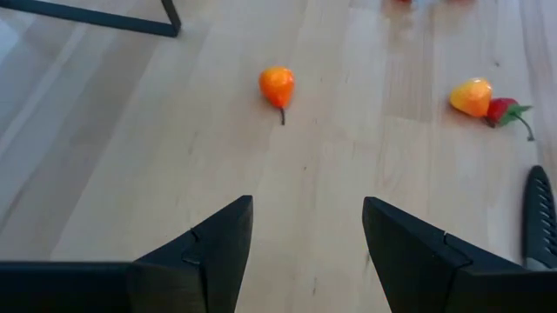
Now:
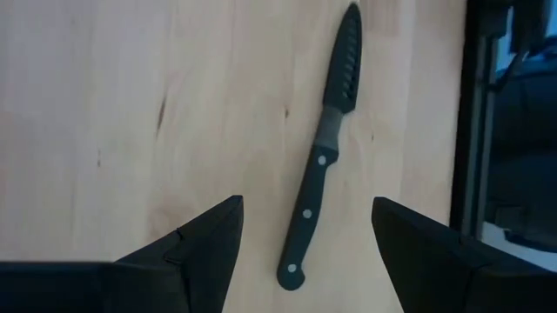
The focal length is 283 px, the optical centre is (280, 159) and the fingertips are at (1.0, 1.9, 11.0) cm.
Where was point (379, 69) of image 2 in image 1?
out of view
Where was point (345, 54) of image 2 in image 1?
[537, 202]
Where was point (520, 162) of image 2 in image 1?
out of view
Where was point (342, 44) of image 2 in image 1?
[532, 195]
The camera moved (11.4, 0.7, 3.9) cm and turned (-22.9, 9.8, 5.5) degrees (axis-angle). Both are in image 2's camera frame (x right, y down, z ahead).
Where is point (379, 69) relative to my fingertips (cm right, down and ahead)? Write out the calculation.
Same point in image 1: out of view, so can't triangulate
Estimated depth ≈ 22.0 cm
Right of the camera = (x - centre x) · depth / focal length = (379 - 280) · 22.0 / 283 = 7.7 cm
Down from the camera = (y - centre y) · depth / focal length = (69 - 159) · 22.0 / 283 = -7.0 cm
From the fingertips = (right, down, depth) - fingertips = (7.7, -7.0, 22.0) - (1.0, 1.9, 11.0) = (6.7, -8.9, 11.0) cm
Between the fingers? no
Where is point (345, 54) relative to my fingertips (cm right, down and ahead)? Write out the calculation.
Same point in image 1: (537, 202)
Lens distortion: small
With the camera's turn undone = (537, 202) rotated by (22.9, -9.8, -5.5) degrees = (464, 68)
Shift in x = 464 - 345 = 119 px
Pixels from centre = 464 - 280 = 184 px
Depth = (focal length · move right - pixels from centre · move ahead) / shift = (283 · 11.4 - 184 · 3.9) / 119 = (3226.2 - 717.6) / 119 = 2508.6 / 119 = 21.1 cm
Right of the camera = (x - centre x) · depth / focal length = (345 - 280) · 21.1 / 283 = 4.8 cm
Down from the camera = (y - centre y) · depth / focal length = (54 - 159) · 21.1 / 283 = -7.8 cm
From the fingertips = (right, down, depth) - fingertips = (4.8, -7.8, 21.1) - (1.0, 1.9, 11.0) = (3.8, -9.7, 10.1) cm
Between the fingers? no
